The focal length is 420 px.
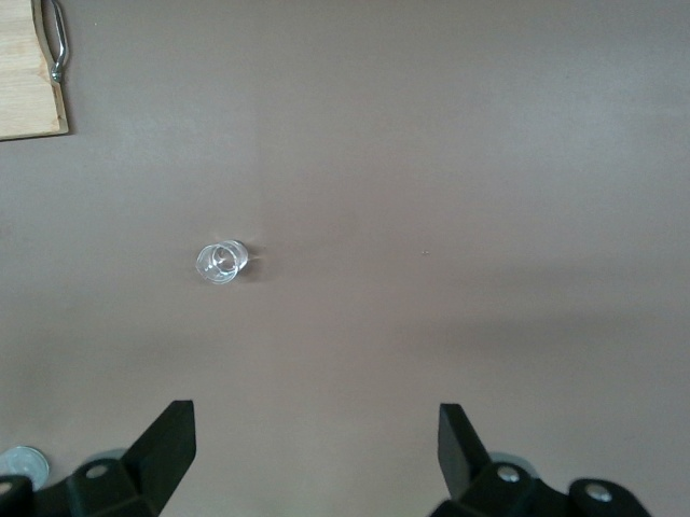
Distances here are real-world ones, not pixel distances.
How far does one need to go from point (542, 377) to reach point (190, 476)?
53.3 cm

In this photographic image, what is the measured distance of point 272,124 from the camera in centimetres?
52.2

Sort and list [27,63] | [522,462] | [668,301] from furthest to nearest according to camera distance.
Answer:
[522,462], [668,301], [27,63]

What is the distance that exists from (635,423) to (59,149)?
0.872 metres

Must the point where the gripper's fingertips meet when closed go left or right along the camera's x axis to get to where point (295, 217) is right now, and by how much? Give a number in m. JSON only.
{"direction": "left", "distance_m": 0.057}

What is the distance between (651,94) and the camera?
510 millimetres

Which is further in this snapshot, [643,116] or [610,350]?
[610,350]

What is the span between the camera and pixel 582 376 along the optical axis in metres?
0.581

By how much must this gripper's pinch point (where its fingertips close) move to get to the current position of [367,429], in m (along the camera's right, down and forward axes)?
(0.038, 0.184, 0.435)

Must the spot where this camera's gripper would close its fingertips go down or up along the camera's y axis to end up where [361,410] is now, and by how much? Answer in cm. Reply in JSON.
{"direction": "down", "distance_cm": 15.5}

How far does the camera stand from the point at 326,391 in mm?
589

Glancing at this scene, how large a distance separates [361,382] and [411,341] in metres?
0.091

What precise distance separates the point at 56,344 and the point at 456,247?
56.8 cm

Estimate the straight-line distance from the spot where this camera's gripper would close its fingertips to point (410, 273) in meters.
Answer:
0.405

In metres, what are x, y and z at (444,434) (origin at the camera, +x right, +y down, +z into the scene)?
(0.034, 0.062, 0.148)

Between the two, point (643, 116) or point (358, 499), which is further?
point (358, 499)

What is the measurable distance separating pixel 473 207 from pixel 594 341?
0.256m

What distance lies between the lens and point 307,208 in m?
0.541

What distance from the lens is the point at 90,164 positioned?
533 millimetres

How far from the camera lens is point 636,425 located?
1.950 ft

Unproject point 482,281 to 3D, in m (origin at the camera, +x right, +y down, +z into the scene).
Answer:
(0.180, 0.029, 0.557)

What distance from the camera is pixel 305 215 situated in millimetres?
542

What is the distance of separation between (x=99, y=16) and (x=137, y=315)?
0.377 m

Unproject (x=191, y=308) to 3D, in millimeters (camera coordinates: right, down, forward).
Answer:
(-213, 66, 568)

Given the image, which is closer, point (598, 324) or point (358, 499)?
point (598, 324)

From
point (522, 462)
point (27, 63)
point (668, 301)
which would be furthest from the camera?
point (522, 462)

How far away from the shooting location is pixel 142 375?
0.587 metres
